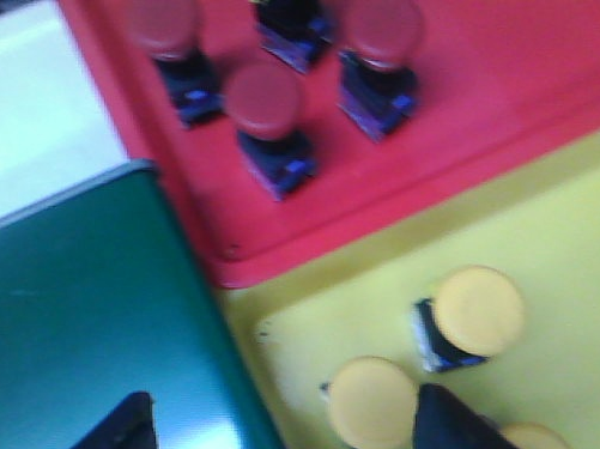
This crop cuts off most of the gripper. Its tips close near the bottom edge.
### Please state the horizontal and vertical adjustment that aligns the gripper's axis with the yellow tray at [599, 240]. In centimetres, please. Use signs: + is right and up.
[17.2, -2.8]

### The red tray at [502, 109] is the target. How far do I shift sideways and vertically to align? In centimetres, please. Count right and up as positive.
[12.6, 3.8]

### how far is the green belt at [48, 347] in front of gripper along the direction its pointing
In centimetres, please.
13.2

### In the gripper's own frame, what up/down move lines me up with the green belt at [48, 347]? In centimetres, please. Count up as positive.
-5.0

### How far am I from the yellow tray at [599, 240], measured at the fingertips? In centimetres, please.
28.1

